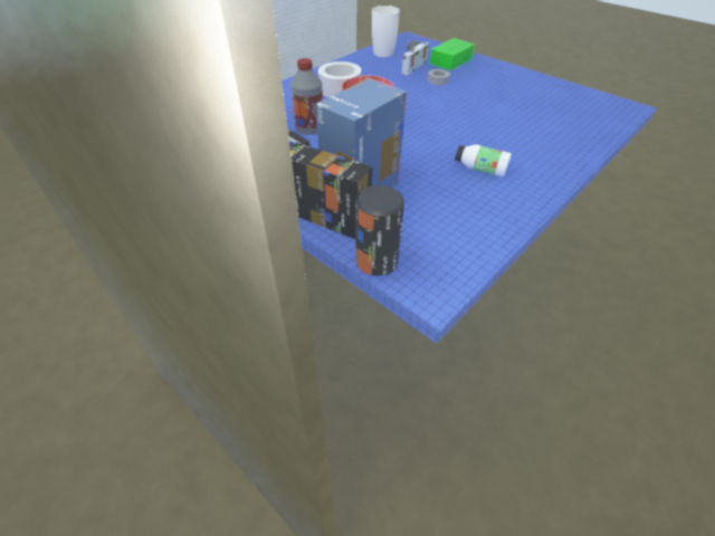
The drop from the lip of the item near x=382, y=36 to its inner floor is 107 millimetres.
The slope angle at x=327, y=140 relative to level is 90°.
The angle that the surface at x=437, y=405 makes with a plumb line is 90°.
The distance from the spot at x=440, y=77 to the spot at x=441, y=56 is 114 millimetres.
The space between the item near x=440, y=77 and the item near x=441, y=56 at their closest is 50 millimetres.
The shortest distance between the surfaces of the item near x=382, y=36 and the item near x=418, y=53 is 81 millimetres.
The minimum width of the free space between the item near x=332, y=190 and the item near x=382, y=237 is 24 millimetres.
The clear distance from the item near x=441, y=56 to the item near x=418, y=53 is 14 millimetres.
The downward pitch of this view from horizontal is 47°.
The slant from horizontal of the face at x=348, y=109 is 1°.
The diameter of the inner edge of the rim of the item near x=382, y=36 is 72 millimetres.
